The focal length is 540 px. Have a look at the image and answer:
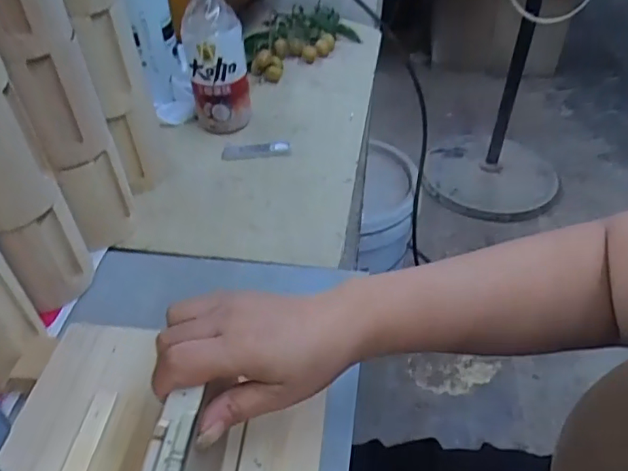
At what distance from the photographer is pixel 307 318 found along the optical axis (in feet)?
1.029

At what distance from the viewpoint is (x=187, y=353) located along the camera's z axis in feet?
0.933

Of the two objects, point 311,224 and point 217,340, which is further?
point 311,224

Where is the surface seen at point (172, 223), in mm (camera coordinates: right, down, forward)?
(-144, -13, 548)

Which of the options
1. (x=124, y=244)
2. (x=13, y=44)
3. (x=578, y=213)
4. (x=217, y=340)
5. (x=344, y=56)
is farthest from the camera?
(x=578, y=213)

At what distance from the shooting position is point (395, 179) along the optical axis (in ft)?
3.567

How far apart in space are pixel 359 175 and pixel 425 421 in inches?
27.10

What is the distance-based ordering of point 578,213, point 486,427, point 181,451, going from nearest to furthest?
point 181,451
point 486,427
point 578,213

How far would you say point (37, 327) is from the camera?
43.3 cm

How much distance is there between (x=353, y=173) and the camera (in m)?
0.604

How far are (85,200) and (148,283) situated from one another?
3.71 inches

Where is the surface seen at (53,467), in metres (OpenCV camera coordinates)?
(-0.164, 0.146, 0.338)

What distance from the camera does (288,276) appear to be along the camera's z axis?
1.660 feet

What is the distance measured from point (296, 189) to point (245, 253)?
101 millimetres

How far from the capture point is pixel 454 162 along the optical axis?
5.449 ft

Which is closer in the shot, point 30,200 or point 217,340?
point 217,340

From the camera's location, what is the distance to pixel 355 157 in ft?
2.029

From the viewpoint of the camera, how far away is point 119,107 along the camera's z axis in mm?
514

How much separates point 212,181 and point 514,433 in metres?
0.867

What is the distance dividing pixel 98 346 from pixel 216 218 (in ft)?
0.601

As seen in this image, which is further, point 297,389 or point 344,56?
point 344,56

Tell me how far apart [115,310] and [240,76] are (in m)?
0.302

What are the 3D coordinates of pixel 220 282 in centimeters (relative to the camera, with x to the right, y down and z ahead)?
(-8.8, 4.4, 50.4)
